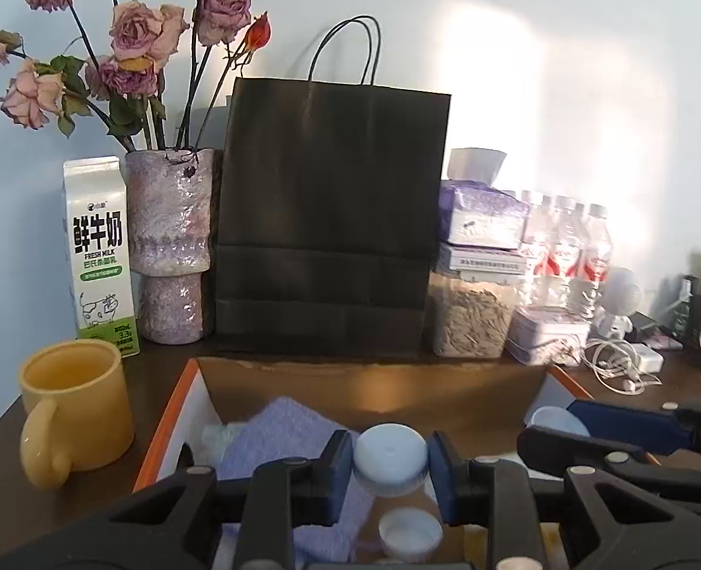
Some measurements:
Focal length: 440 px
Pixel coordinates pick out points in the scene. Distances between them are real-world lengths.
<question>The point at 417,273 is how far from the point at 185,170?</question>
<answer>I get 29.5 centimetres.</answer>
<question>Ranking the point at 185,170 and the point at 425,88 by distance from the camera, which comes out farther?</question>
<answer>The point at 425,88, by depth.</answer>
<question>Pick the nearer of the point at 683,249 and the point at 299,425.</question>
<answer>The point at 299,425 sits closer.</answer>
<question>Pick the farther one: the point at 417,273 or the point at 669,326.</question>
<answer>I'd go with the point at 669,326.</answer>
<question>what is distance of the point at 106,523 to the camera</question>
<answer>Depth: 6.4 centimetres.</answer>
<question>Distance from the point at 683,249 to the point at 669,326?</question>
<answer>About 15.4 centimetres.</answer>
